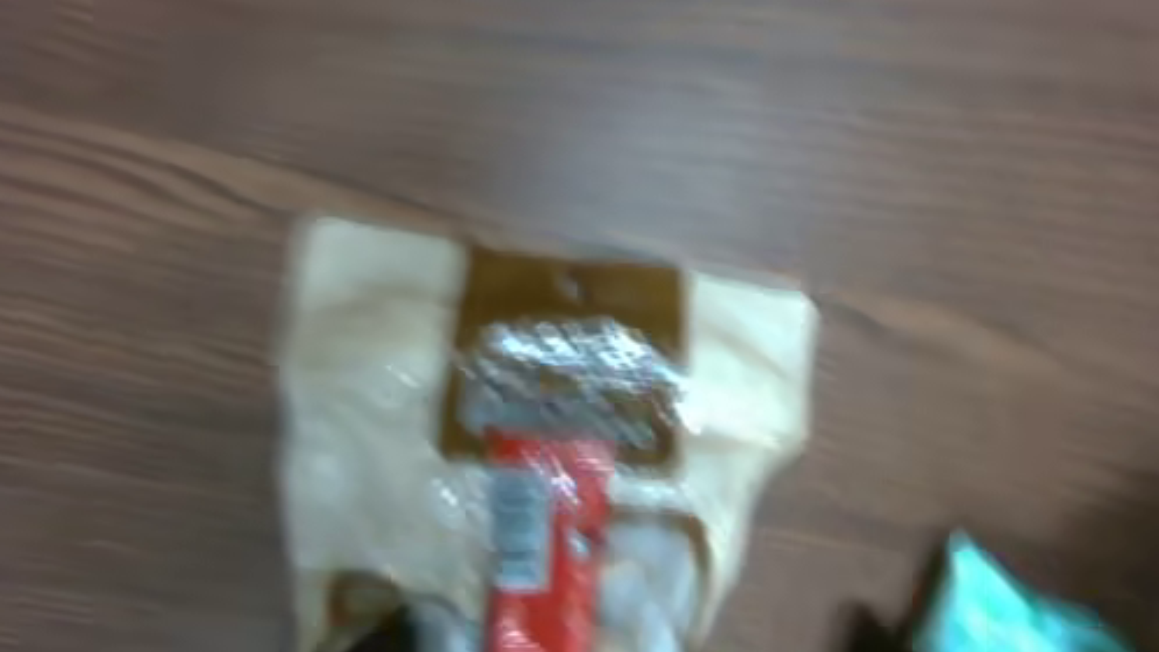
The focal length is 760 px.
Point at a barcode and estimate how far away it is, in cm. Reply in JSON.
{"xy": [517, 487], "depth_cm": 20.5}
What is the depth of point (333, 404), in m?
0.207
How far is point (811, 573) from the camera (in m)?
0.256
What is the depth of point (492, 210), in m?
0.224
